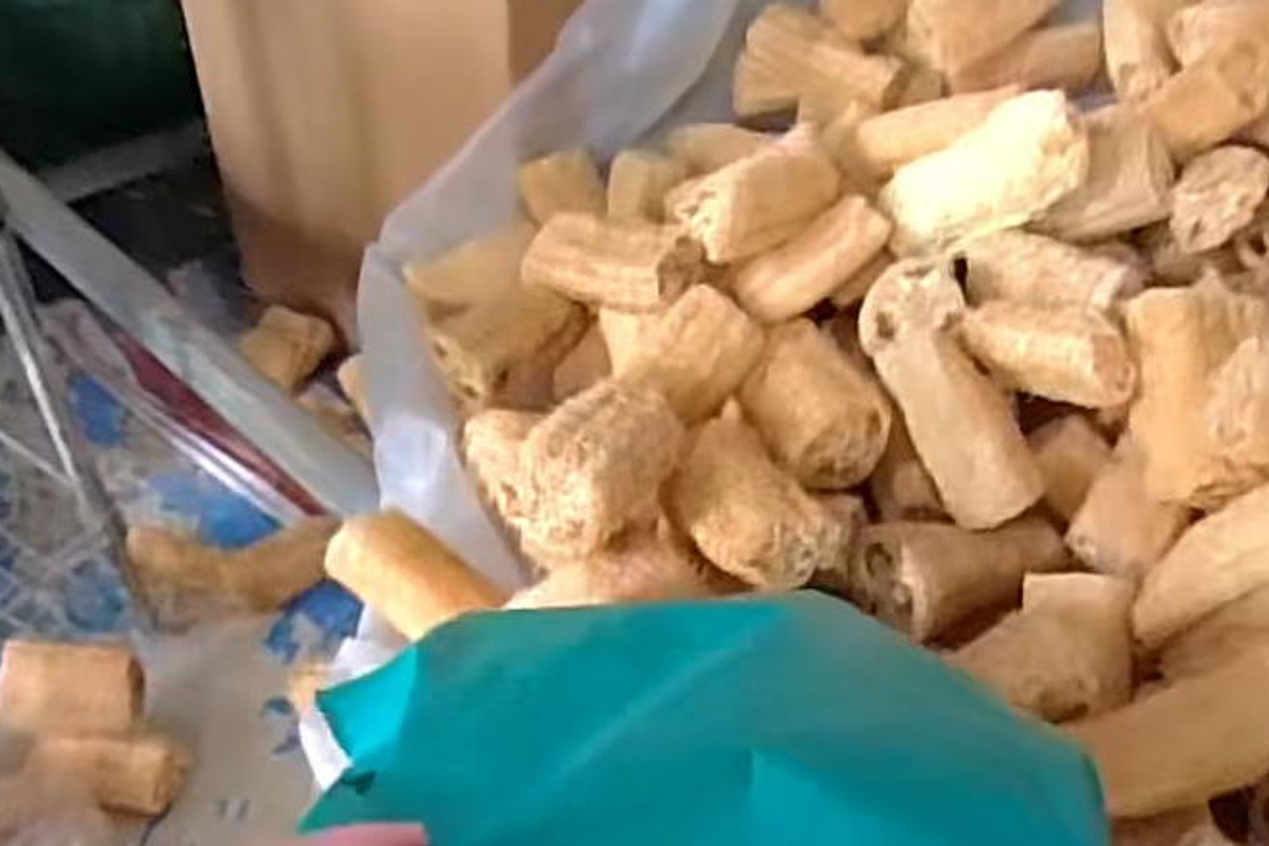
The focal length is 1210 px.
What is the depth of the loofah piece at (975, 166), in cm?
77.1
